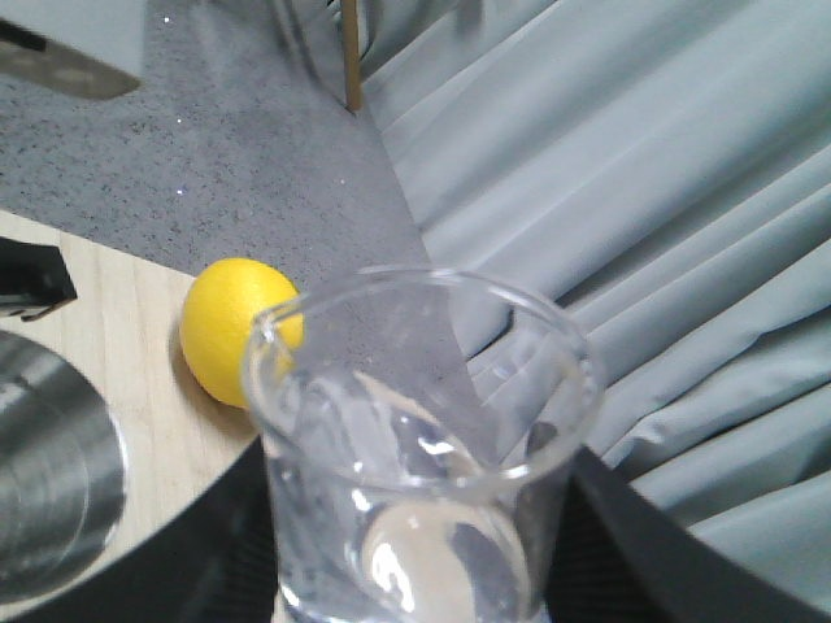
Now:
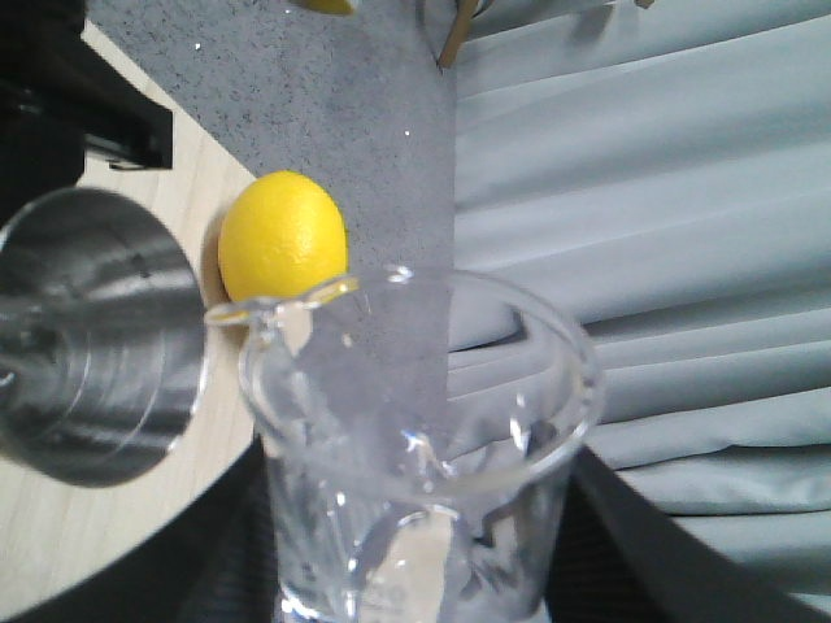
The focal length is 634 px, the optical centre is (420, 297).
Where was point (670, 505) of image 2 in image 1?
[726, 417]
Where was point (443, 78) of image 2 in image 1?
[358, 120]
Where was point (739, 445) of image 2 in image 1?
[769, 331]
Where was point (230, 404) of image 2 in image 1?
hidden
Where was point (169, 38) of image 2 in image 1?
[71, 188]
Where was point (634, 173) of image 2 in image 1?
[566, 126]
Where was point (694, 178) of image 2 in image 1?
[622, 106]
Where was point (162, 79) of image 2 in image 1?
[78, 228]
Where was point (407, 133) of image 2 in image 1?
[342, 181]
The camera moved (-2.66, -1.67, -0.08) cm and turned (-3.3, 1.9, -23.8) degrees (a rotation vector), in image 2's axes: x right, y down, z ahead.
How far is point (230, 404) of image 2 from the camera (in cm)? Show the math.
In image 1: hidden, so can't triangulate
Depth ≈ 32.7 cm
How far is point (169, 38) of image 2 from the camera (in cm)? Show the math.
In image 1: (71, 188)
Lens distortion: small
With the camera's turn undone = (71, 188) rotated by (3.3, -1.9, 23.8) degrees = (122, 7)
Parallax in x = 122 - 169 = -47 px
Pixels from centre = 122 - 420 = -298 px
Depth = (focal length × move right - pixels from centre × move ahead) / parallax = (634 × (-2.66) - (-298) × (-0.08)) / (-47) = (-1686.44 - 23.84) / (-47) = -1710.28 / (-47) = 36.4 cm
